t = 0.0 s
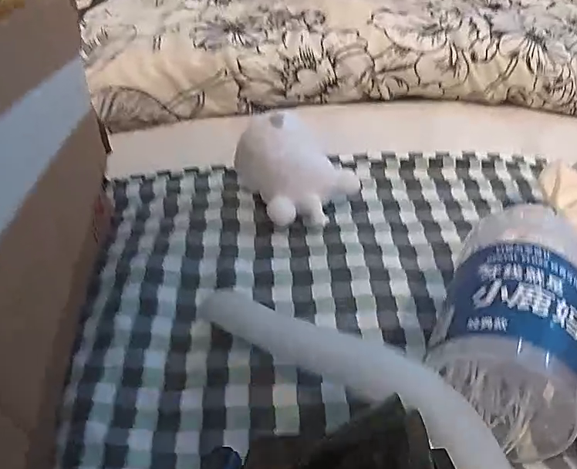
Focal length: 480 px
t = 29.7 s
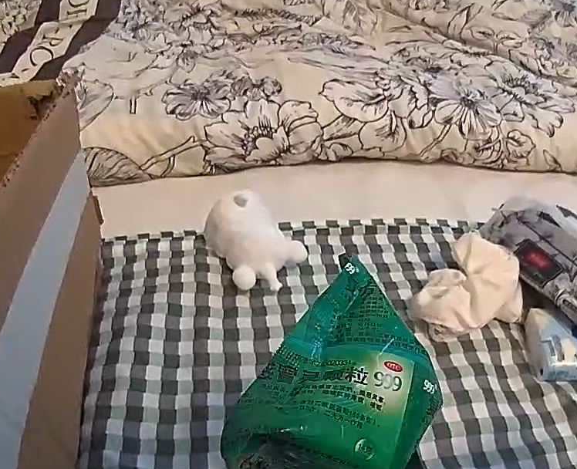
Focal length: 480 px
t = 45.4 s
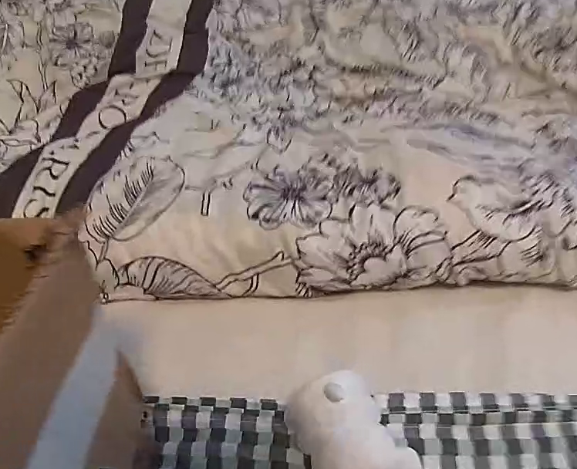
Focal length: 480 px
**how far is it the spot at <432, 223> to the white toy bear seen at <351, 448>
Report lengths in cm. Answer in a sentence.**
It comes to 17.6 cm.

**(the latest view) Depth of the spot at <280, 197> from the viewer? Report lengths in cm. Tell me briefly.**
About 36.2 cm.

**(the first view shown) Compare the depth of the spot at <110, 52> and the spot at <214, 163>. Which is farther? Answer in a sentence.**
It's the spot at <110, 52>.

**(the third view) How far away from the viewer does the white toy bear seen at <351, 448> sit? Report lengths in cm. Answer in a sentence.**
I'd estimate 20.8 cm.

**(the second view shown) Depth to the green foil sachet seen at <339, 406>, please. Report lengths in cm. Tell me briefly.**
Approximately 9.5 cm.

